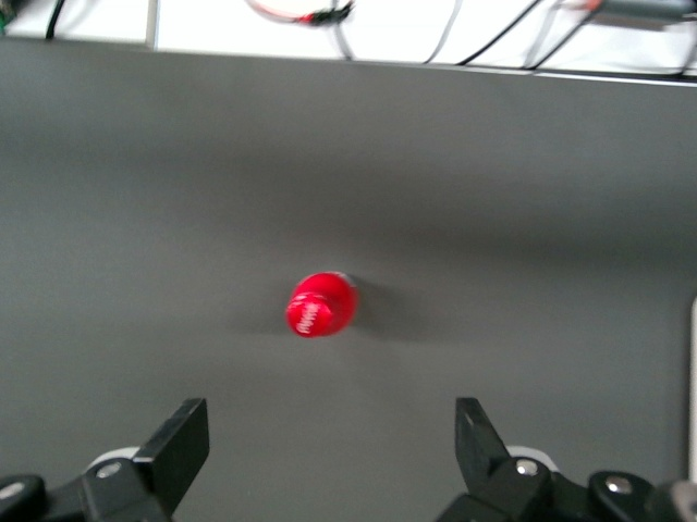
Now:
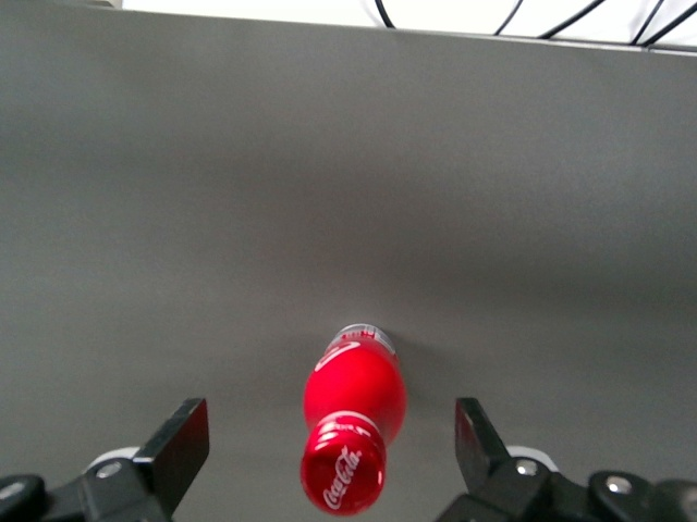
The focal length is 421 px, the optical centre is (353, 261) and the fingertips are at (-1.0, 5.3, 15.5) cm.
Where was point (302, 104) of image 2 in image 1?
[289, 116]
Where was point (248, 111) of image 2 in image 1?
[250, 121]
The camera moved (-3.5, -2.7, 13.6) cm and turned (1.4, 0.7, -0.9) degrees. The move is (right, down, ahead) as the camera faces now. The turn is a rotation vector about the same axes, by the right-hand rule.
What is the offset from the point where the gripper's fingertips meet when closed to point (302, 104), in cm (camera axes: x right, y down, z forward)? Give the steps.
Same point in image 1: (289, 116)
Lens distortion: small
With the camera's turn undone = (289, 116) rotated by (-1.4, -0.7, 0.9) degrees = (286, 126)
Shift in y = 126 − 104 = 22 px
Pixels from centre = 126 − 261 = -135 px
Depth = (focal length × move down − pixels from centre × move ahead) ÷ shift = (421 × (-2.7) − (-135) × 13.6) ÷ 22 = (-1136.7 − (-1836)) ÷ 22 = 699.3 ÷ 22 = 31.8 cm
Right of the camera = (x − centre x) × depth ÷ focal length = (302 − 353) × 31.8 ÷ 421 = -3.9 cm
Down from the camera = (y − centre y) × depth ÷ focal length = (104 − 261) × 31.8 ÷ 421 = -11.9 cm
From the fingertips = (right, down, depth) − fingertips = (-3.9, -11.9, 31.8) − (-1.0, 5.3, 15.5) = (-2.9, -17.2, 16.3) cm
Between the fingers? no
